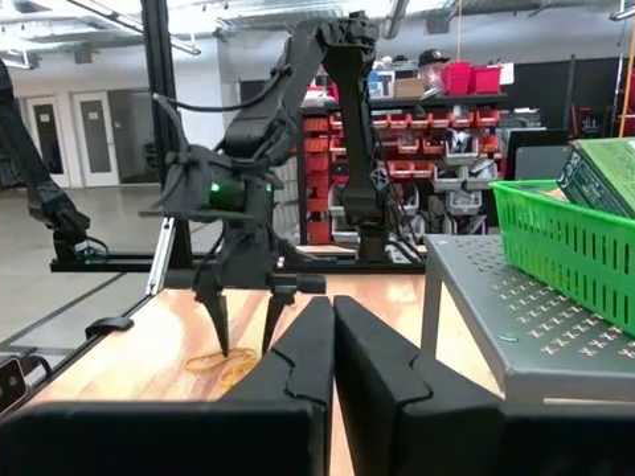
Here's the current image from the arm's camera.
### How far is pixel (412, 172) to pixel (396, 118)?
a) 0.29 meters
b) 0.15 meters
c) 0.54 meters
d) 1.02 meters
a) 0.29 meters

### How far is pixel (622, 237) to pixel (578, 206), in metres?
0.03 meters.

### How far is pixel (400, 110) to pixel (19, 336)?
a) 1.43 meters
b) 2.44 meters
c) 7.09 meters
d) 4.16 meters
b) 2.44 meters

